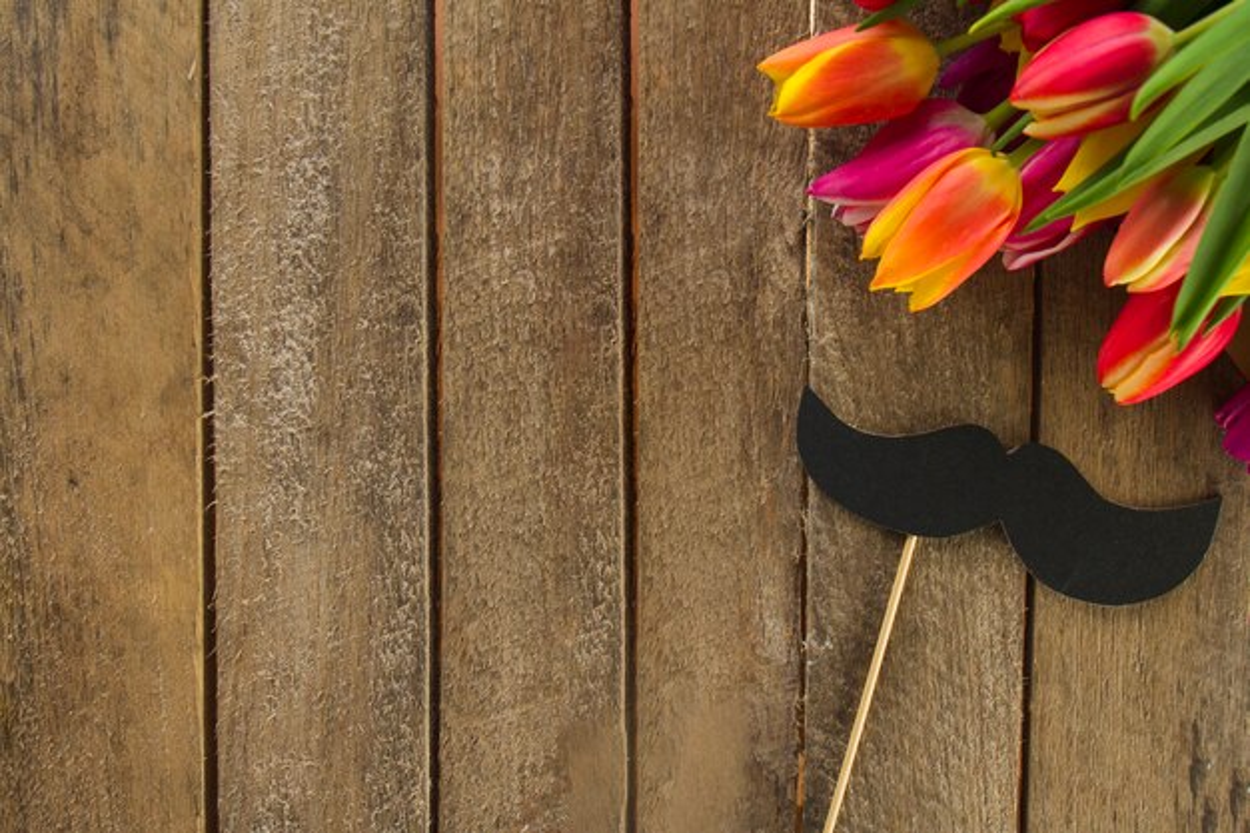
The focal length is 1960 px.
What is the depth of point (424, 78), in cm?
67.2
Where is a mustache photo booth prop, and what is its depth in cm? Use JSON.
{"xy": [1007, 498], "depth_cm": 66.6}
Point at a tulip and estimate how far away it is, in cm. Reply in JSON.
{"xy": [897, 158], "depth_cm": 61.3}
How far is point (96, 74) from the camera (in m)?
0.66
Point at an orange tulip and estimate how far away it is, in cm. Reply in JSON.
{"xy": [851, 76], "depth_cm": 59.7}
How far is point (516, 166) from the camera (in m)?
0.67
